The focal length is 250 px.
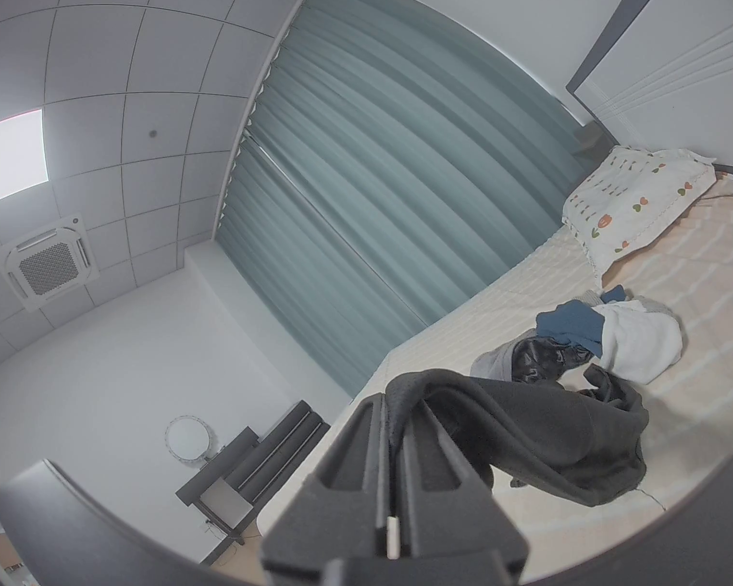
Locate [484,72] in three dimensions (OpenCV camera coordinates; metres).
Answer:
(0.664, -1.252, 1.001)

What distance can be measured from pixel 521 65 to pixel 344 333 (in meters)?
2.570

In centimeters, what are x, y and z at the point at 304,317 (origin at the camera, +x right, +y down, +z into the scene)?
(-69.7, 28.3, 278.2)

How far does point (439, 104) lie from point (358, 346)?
2186mm

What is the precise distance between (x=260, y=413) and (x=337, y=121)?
3.077 m

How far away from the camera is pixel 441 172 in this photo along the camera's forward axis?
1411 millimetres

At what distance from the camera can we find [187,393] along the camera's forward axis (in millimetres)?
2387

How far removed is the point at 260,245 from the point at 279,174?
2.942 ft

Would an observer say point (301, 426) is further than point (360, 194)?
Yes

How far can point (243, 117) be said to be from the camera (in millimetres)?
1933

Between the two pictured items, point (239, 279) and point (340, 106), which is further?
point (239, 279)

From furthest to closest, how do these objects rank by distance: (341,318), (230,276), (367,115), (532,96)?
(230,276) > (341,318) > (367,115) > (532,96)

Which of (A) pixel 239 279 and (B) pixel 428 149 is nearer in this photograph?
(B) pixel 428 149

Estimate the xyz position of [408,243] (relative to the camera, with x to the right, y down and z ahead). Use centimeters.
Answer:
(30.3, -35.1, 174.5)

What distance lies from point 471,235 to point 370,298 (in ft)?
3.322

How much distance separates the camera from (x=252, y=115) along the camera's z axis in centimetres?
193.2

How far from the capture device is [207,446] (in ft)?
7.248

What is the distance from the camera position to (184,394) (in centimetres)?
237.0

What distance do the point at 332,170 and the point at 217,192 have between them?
1692 millimetres

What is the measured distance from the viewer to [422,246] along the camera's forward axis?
5.599ft

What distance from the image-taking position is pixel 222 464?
1.976m

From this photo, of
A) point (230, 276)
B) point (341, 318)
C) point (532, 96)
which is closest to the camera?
point (532, 96)

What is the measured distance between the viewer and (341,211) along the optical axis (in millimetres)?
1912
